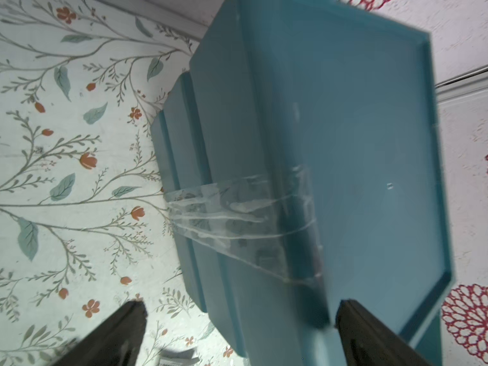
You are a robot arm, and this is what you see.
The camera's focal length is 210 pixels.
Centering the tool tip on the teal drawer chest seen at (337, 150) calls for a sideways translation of five centimetres to the right.
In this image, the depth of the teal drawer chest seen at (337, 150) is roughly eleven centimetres.
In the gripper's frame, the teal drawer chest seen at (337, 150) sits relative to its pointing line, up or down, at six centimetres up.
